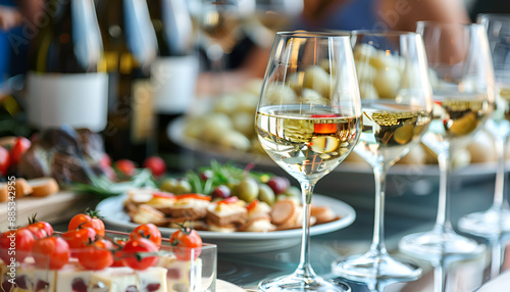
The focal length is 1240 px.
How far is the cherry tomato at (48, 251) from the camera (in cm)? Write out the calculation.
Opposite edges: (32, 253), (70, 253)
Actual size ~ 2.8 cm
Size in pixels = 70 - 32 = 38 px
Depth = focal length * actual size / size in pixels = 1240 * 2.8 / 38 = 91.4 cm
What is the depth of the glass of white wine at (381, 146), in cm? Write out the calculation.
Opposite edges: (393, 31), (376, 277)
Actual size ~ 22.1 cm
Size in pixels = sqrt((393 - 376)**2 + (277 - 31)**2) = 247 px
Depth = focal length * actual size / size in pixels = 1240 * 22.1 / 247 = 110.9 cm
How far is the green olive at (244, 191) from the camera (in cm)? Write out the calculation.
Opposite edges: (233, 190), (259, 190)
Actual size ~ 2.7 cm
Size in pixels = 259 - 233 = 26 px
Depth = focal length * actual size / size in pixels = 1240 * 2.7 / 26 = 128.8 cm
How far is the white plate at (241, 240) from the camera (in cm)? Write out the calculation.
Opposite edges: (105, 223), (352, 223)
Actual size ~ 23.1 cm
Size in pixels = 352 - 105 = 247 px
Depth = focal length * actual size / size in pixels = 1240 * 23.1 / 247 = 116.0 cm
